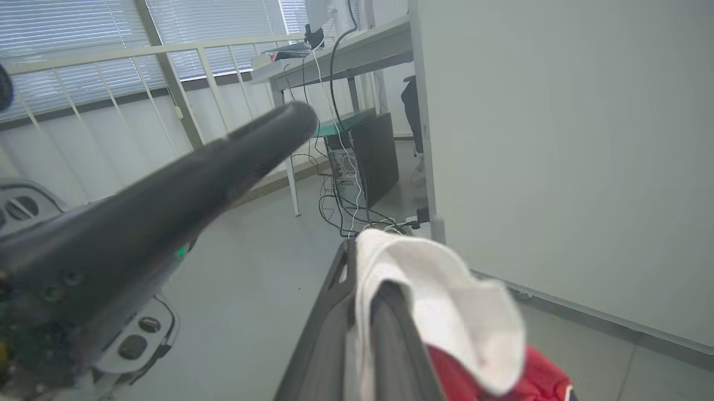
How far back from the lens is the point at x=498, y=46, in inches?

Maybe 21.1 inches.

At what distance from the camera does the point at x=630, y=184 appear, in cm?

About 48.2 centimeters.

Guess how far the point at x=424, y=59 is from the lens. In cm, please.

It's 65.5 centimeters away.

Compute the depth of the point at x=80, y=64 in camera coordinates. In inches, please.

It's 61.3 inches away.

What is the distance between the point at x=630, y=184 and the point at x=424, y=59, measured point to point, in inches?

19.7 inches or so.

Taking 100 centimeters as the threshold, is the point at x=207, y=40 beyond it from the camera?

Yes

